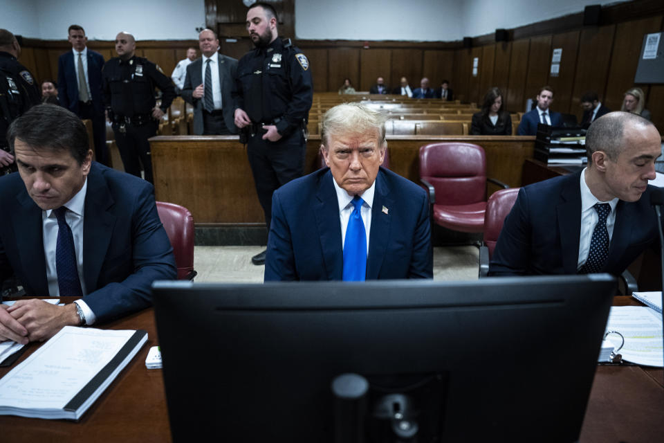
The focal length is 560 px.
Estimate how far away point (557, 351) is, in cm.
81.9
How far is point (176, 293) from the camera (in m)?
0.785
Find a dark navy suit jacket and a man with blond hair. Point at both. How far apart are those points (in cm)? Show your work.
Dark navy suit jacket: at (561, 231), depth: about 164.1 cm
Man with blond hair: at (351, 211), depth: about 162.8 cm
Offset across the image: about 61.7 cm
Depth offset = 164.1 - 162.8 = 1.3 cm
Straight-line distance = sqrt(offset across the image^2 + depth offset^2) = sqrt(61.7^2 + 1.3^2) = 61.7 cm
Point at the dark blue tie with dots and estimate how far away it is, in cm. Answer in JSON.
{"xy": [66, 257], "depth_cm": 153.1}
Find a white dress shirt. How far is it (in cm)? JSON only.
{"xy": [77, 237], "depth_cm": 154.2}
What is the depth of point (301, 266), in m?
1.617
